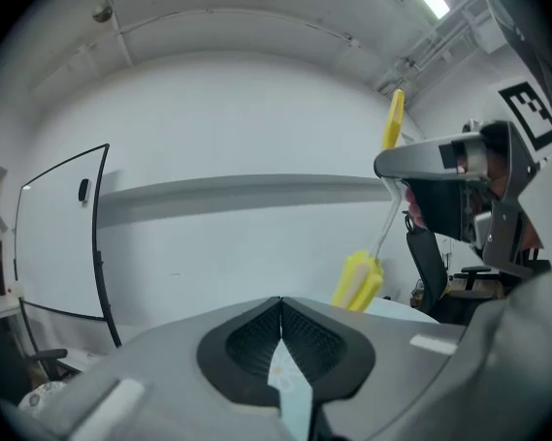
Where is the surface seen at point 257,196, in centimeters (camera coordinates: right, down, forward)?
(-13.3, -17.5, 104.3)

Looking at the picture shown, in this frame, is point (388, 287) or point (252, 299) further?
point (388, 287)

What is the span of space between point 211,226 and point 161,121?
858 mm

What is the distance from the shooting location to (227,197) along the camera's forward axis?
991mm

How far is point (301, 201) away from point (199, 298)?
99.5cm

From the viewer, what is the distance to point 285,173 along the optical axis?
943 millimetres

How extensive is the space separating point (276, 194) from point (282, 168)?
0.208 meters

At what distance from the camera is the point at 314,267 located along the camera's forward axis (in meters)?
1.032

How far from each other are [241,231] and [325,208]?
2.241ft

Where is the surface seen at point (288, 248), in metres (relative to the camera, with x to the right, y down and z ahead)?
(0.089, 0.199, 1.020)

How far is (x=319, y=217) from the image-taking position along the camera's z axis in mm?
1123

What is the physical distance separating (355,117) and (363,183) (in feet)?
2.535

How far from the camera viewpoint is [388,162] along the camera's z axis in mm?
118

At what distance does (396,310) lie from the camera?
44.0 cm

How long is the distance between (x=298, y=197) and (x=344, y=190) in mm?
476

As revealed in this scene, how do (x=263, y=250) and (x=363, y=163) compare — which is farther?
(x=363, y=163)

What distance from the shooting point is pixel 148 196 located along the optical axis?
2.736 feet

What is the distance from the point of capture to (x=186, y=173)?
2.574 ft

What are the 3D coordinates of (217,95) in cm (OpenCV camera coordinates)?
(-46.9, -100.1, 92.8)

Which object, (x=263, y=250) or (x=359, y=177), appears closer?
(x=263, y=250)

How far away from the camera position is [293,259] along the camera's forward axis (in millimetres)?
1012
